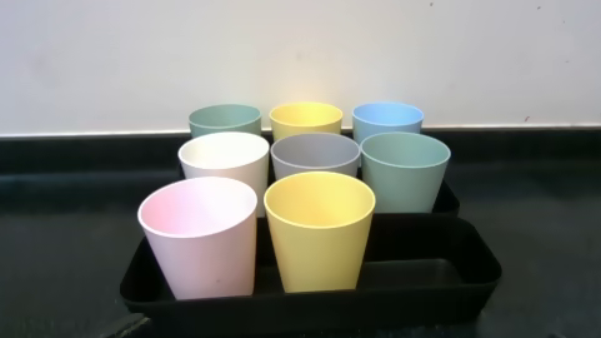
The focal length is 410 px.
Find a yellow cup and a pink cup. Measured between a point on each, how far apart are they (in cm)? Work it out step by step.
Yellow cup: at (319, 202), depth ≈ 31.2 cm
Pink cup: at (198, 220), depth ≈ 30.1 cm
Gap in the image plane ≈ 9.1 cm
Depth gap = 31.2 - 30.1 = 1.1 cm
Distance = √(gap in the image plane² + depth gap²) = √(9.1² + 1.1²) = 9.2 cm
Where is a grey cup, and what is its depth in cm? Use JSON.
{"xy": [316, 152], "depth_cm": 38.6}
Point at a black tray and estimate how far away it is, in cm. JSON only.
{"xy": [430, 273], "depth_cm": 34.9}
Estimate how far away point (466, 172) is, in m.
0.54
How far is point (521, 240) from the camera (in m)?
0.40
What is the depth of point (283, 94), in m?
0.47
